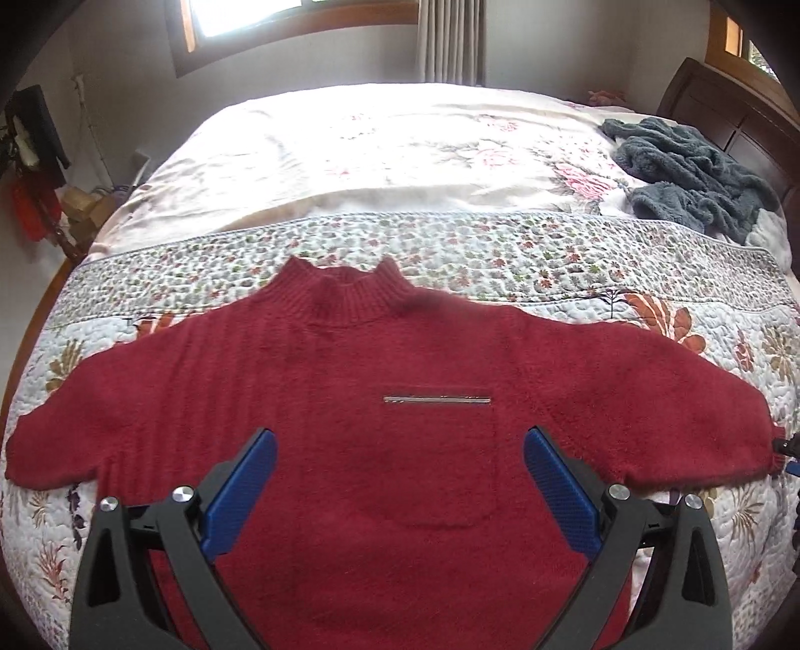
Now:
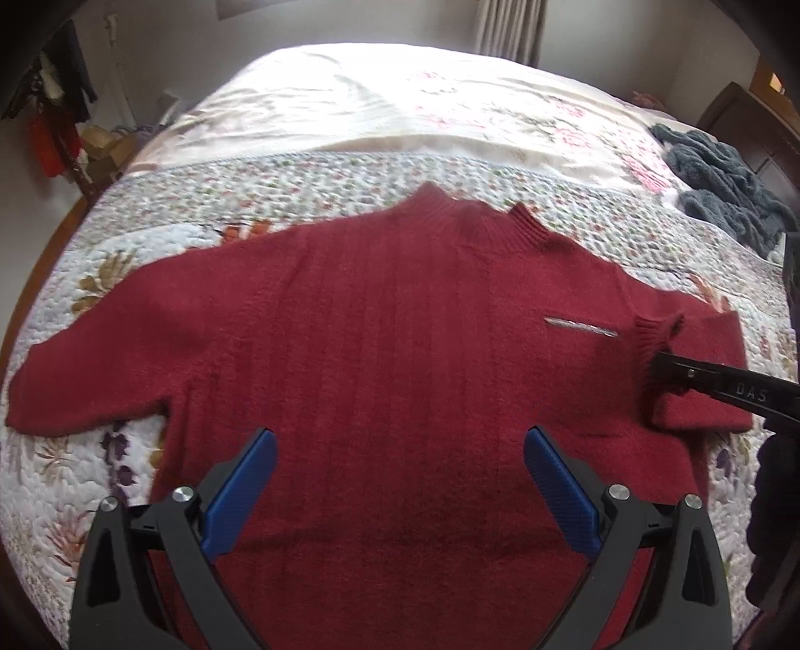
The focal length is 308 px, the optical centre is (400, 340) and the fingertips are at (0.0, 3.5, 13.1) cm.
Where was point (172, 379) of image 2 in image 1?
[101, 454]
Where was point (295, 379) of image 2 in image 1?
[169, 459]
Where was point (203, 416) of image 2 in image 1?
[117, 484]
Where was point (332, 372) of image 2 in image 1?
[192, 455]
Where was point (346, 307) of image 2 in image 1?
[207, 398]
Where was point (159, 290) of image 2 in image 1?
[94, 381]
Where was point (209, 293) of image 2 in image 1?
[123, 385]
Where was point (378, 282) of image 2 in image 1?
[232, 372]
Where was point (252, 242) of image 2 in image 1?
[155, 337]
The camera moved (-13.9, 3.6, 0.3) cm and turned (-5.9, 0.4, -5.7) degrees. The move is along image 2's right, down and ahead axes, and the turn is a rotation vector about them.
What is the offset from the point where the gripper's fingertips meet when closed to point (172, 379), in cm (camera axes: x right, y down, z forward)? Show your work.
In image 1: (101, 454)
Lens distortion: too large to triangulate
Depth ~ 18.0 cm
Right of the camera ~ -16.8 cm
Down from the camera ~ 2.9 cm
Offset = (right, down, depth) - fingertips = (-16.8, 2.9, 18.0) - (0.0, 3.5, 13.1) = (-16.8, -0.6, 4.9) cm
Is that point where the fingertips would close? no
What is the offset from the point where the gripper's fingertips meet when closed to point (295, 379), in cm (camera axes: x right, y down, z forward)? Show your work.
In image 1: (169, 459)
Lens distortion: too large to triangulate
Depth ~ 20.0 cm
Right of the camera ~ -7.2 cm
Down from the camera ~ 2.6 cm
Offset = (right, down, depth) - fingertips = (-7.2, 2.6, 20.0) - (0.0, 3.5, 13.1) = (-7.2, -0.9, 6.9) cm
Is that point where the fingertips would close? no
